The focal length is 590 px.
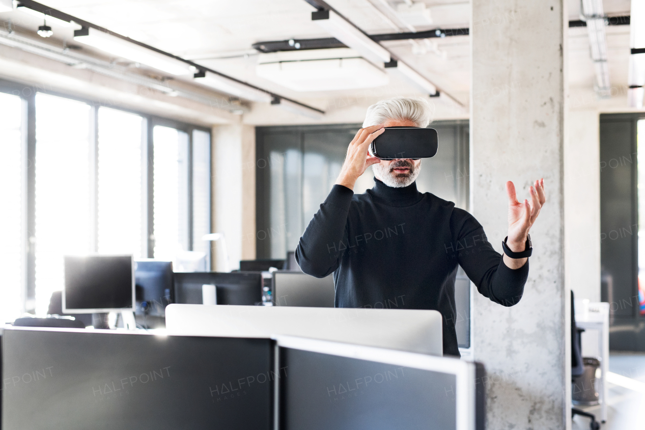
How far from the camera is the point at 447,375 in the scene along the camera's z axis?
809 mm

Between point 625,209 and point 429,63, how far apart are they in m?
3.12

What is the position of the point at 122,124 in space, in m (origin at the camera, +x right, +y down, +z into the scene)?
(-2.13, -0.97, 6.25)

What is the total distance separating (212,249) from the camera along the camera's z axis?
782 cm

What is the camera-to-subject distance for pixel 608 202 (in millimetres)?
6879

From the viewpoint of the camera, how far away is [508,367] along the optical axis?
2.66 metres

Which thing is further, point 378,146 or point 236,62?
point 236,62

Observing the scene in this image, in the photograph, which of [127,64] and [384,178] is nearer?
[384,178]

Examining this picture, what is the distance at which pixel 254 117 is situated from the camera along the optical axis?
777 centimetres

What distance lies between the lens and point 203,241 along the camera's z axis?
767 centimetres

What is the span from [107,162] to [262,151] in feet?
8.20

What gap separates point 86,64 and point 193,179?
280 centimetres

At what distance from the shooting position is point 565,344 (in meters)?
2.58

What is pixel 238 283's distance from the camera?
3867mm

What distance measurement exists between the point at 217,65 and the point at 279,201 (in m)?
2.68

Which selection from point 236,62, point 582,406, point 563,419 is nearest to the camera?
point 563,419

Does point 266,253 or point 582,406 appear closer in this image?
point 582,406

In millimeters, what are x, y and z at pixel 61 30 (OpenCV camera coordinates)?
(-2027, -1432, 4561)

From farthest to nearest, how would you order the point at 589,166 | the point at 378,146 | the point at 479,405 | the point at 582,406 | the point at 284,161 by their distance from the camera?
the point at 284,161 → the point at 589,166 → the point at 582,406 → the point at 378,146 → the point at 479,405

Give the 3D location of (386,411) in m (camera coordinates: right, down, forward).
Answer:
(0.10, 0.30, 0.90)

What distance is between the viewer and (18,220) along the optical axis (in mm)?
4959

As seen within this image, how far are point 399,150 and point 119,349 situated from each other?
81 centimetres

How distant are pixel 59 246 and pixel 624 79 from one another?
6.05 m
